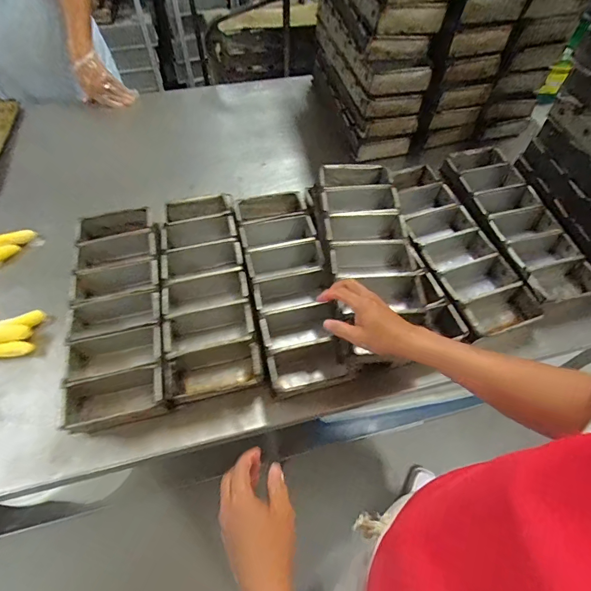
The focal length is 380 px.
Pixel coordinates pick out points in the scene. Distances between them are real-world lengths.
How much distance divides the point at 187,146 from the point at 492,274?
0.884 m

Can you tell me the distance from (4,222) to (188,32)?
5.053 feet

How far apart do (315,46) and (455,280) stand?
831 millimetres

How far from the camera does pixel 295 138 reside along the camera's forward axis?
3.681 feet

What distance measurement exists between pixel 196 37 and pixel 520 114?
1.595 meters

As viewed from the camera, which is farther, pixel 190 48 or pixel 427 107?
pixel 190 48

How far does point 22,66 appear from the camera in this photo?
3.950ft

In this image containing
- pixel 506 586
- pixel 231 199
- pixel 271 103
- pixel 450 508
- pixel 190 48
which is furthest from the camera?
pixel 190 48

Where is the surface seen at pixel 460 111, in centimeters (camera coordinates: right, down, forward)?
(44.3, -49.2, 101.2)

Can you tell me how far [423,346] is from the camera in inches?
20.04

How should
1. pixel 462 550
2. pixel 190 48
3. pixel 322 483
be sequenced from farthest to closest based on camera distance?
pixel 190 48
pixel 322 483
pixel 462 550

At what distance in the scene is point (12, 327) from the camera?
714mm

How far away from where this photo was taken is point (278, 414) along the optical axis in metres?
0.687

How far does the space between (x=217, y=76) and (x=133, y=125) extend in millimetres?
532

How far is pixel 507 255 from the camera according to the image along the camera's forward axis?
2.622 ft

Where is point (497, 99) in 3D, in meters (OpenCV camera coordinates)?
(0.554, -0.535, 1.033)

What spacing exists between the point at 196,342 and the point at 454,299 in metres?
0.518

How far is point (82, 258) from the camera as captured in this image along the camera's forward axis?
836 millimetres

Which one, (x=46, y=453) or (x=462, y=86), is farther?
(x=462, y=86)

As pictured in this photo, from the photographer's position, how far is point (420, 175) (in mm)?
970

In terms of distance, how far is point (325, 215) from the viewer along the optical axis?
30.93 inches

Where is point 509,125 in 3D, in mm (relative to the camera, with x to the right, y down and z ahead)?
(618, -493, 1092)
